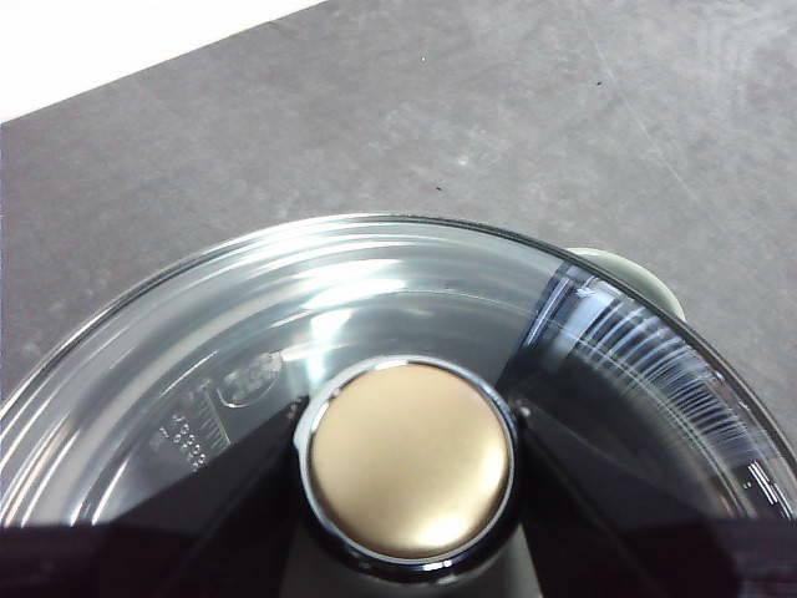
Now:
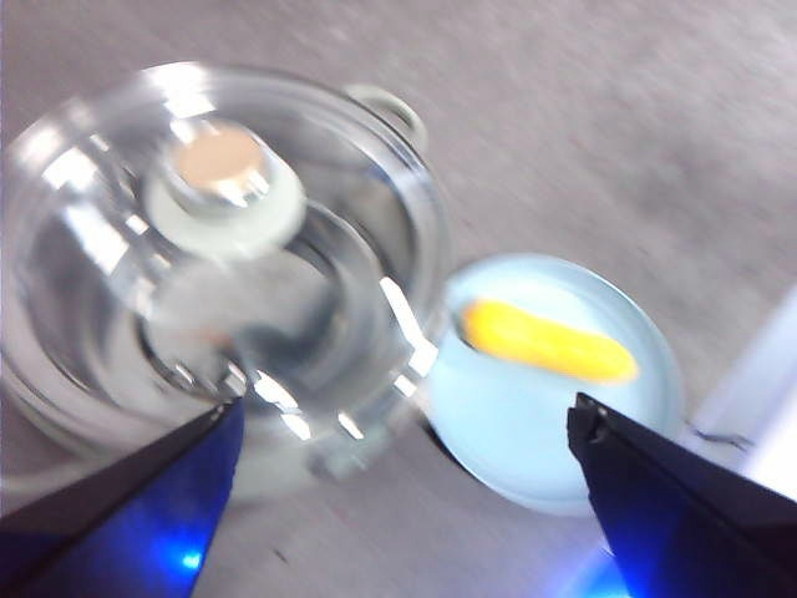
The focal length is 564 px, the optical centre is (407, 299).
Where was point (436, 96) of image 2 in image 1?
[605, 234]
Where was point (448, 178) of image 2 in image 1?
hidden
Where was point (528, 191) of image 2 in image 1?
[767, 360]
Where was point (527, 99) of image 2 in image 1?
[724, 229]
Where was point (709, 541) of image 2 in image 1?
on the gripper
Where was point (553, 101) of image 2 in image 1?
[759, 230]
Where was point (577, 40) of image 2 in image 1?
[763, 151]
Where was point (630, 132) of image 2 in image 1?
out of view
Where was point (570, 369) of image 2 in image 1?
out of view
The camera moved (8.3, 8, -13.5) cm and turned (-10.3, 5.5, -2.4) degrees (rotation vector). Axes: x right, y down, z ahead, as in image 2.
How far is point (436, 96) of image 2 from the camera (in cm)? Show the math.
Match in image 1: (605, 234)
Lens distortion: small
Corrected for the turn = (605, 234) rotated by (10.3, -5.5, 2.4) degrees = (556, 139)
Shift in x = 556 - 436 = 120 px
Pixels from centre = 556 - 407 = 149 px
Depth = (focal length × move right - pixels from centre × move ahead) / shift = (564 × 8.3 - 149 × (-13.5)) / 120 = (4681.2 - (-2011.5)) / 120 = 6692.7 / 120 = 55.8 cm
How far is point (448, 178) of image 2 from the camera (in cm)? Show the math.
Match in image 1: hidden, so can't triangulate
Depth by eye ≈ 51.4 cm
